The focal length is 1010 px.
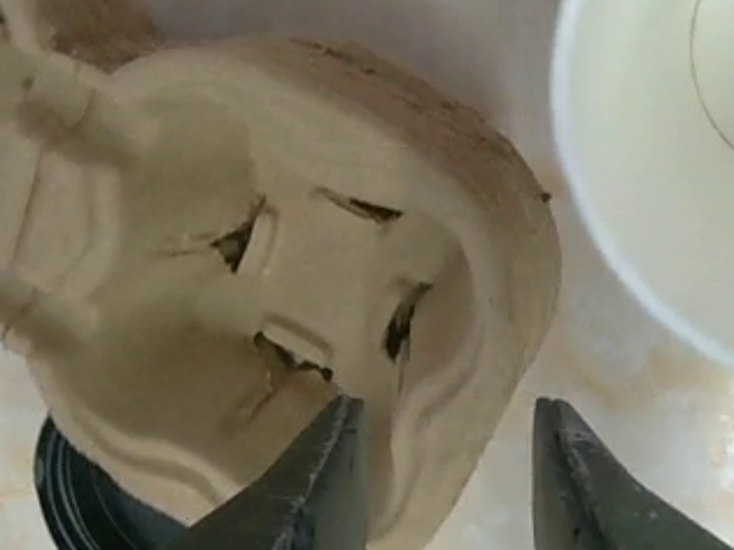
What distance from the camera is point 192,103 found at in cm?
21.4

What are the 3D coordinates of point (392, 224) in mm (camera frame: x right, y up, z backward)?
(7, 12, -238)

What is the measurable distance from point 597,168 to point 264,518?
0.07 meters

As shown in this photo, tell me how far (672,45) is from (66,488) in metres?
0.22

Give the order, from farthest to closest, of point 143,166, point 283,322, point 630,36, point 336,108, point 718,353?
point 283,322 > point 143,166 > point 336,108 > point 630,36 > point 718,353

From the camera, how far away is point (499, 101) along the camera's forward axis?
0.26 meters

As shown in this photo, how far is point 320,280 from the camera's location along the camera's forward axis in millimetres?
249

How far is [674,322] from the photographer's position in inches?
5.48

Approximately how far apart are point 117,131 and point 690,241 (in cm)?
12.5

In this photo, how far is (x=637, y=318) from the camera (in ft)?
0.86

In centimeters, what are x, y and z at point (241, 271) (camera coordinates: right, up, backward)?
(-3.0, 0.1, -25.1)

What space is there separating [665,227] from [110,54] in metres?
0.13

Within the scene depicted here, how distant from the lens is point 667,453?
26.9 centimetres

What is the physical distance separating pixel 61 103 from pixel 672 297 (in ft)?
0.46

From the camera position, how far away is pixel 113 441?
0.23 meters

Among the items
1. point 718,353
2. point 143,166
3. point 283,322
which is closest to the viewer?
point 718,353

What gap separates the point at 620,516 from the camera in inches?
3.86

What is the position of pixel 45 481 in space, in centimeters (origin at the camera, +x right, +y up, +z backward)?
(-9.6, -6.2, -31.0)

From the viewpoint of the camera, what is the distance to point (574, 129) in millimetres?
139

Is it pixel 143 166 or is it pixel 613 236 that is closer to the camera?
pixel 613 236

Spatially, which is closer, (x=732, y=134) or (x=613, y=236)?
(x=613, y=236)

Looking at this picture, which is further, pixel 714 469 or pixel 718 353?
pixel 714 469
